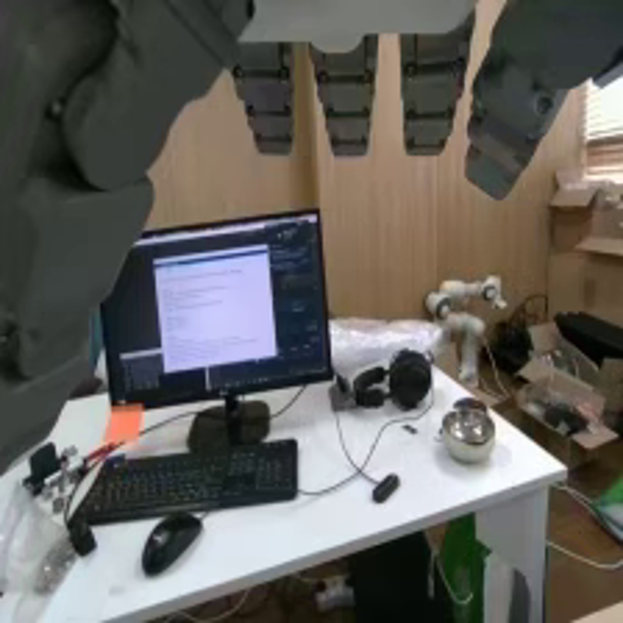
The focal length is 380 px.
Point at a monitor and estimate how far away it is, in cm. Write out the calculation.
Location: (232, 310)
Edge pixels: (103, 332), (325, 315)
Apparent size = √((325 − 103)² + (332 − 315)²) = 223 px
Actual size ≈ 53.2 cm
Distance = focal length × actual size / apparent size = 380 × 53.2 / 223 = 90.7 cm
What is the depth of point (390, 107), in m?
2.497
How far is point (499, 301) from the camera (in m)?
2.663
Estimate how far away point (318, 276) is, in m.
0.945
